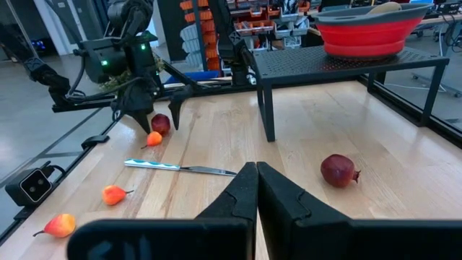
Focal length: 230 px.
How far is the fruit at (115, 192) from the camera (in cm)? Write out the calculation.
True span: about 2.9 cm
Edge pixels: (110, 186), (121, 200)
Span in pixels = sqrt((121 - 110)^2 + (200 - 186)^2) = 18 px
Distance from the camera = focal length * true span / span in pixels = 230 * 2.9 / 18 = 37.1 cm
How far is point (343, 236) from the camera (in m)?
0.036
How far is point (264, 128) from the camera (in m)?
0.530
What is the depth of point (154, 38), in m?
0.497
